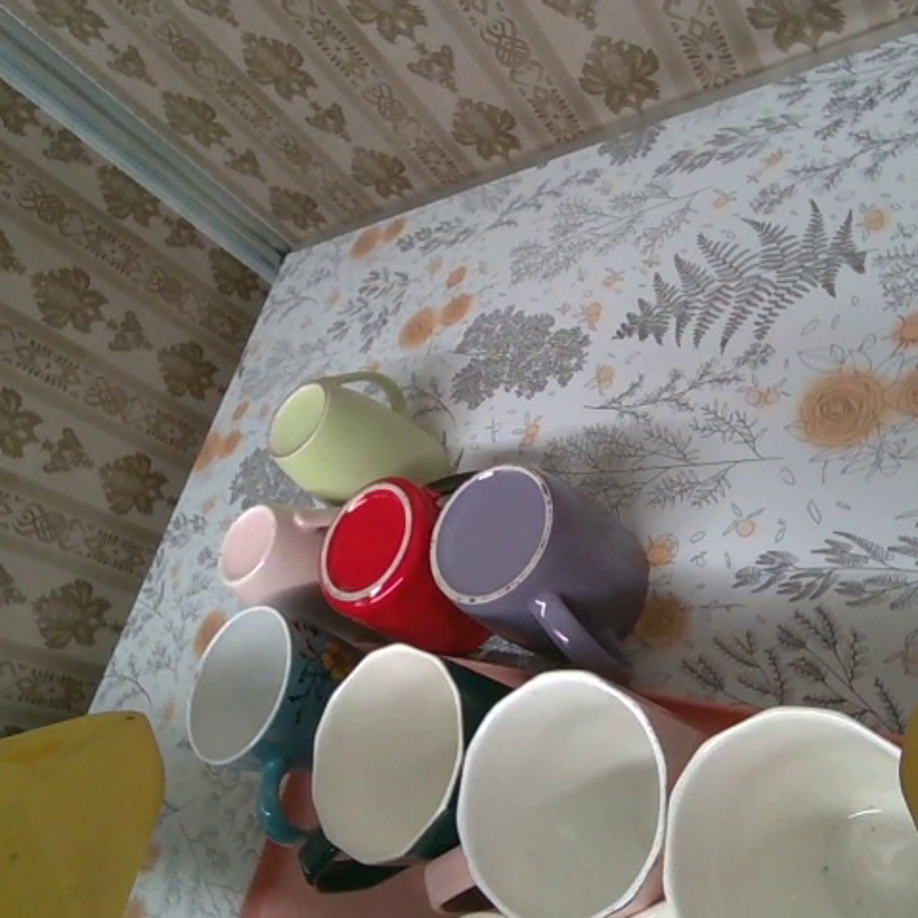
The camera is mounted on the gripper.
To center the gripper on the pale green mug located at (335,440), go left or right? Left.
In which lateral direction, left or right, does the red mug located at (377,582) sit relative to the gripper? Left.
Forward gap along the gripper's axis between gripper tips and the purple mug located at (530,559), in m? 0.220 m.
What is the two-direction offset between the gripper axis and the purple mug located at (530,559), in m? Right: 0.004 m, then down: 0.114 m.
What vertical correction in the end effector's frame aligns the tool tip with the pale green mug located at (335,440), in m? Down: 0.114 m.
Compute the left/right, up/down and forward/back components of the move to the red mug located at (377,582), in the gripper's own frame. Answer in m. Left: 0.075 m, then down: 0.153 m, then forward: 0.259 m.
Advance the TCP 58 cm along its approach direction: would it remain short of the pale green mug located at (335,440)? Nope.
